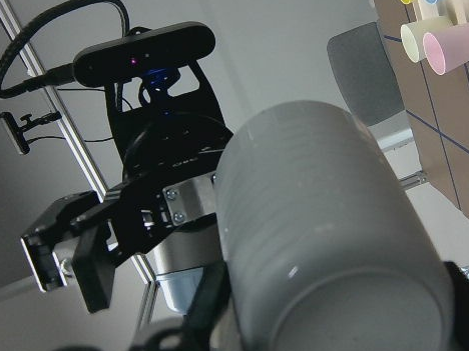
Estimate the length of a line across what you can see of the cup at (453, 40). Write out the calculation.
True size ~ 6.3 cm
Edge pixels: (447, 28), (464, 62)
Apparent size = sqrt((464 - 447)**2 + (62 - 28)**2) = 38 px
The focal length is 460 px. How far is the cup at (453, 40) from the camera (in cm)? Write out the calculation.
Depth = focal length * true size / apparent size = 460 * 6.3 / 38 = 76.3 cm
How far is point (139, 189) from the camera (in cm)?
22.9
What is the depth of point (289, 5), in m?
2.210
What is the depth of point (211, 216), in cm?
28.5
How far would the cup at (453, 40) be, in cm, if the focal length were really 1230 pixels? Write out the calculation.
Depth = focal length * true size / apparent size = 1230 * 6.3 / 38 = 203.9 cm
